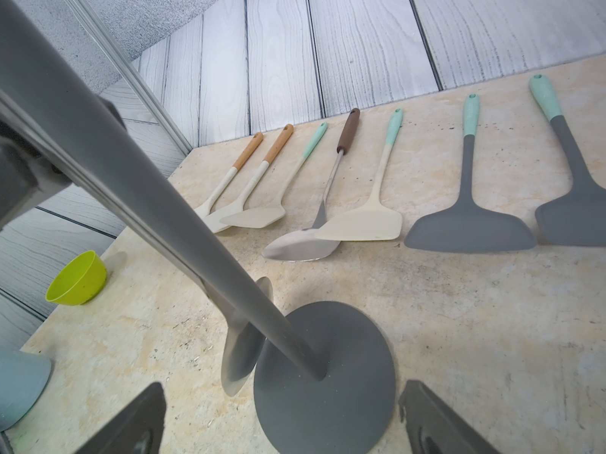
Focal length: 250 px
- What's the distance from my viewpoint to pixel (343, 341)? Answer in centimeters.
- ~24.2 cm
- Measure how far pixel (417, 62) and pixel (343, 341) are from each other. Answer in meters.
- ~0.454 m
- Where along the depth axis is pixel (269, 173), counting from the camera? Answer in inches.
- ~19.3 in
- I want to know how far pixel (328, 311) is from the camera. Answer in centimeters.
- ~26.6 cm
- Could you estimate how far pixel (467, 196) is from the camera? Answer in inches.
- ~11.4 in
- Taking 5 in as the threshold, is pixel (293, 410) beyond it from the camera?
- Yes
